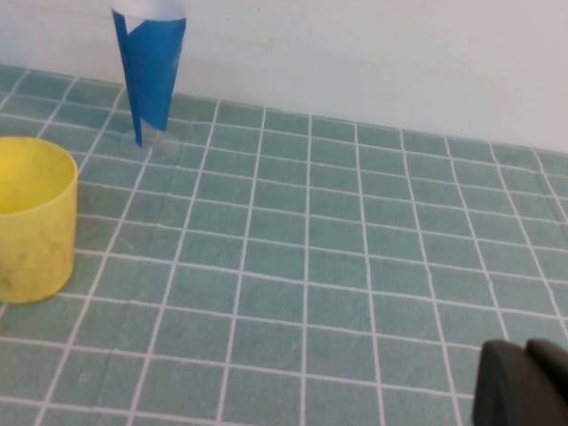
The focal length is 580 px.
Which is nearer to us in this shot, the yellow cup near (25,218) or the spot at (38,10)?
The yellow cup near (25,218)

please estimate depth for the spot at (298,154)
Roughly 585 mm

How far is the spot at (103,361) from me, looking through this camera?
Roughly 364 mm

how far is the spot at (498,208) from the yellow cup near (25,218) in real life
Roughly 430 mm

Distance of the spot at (298,154) relative to the spot at (187,291)?
Roughly 220 mm

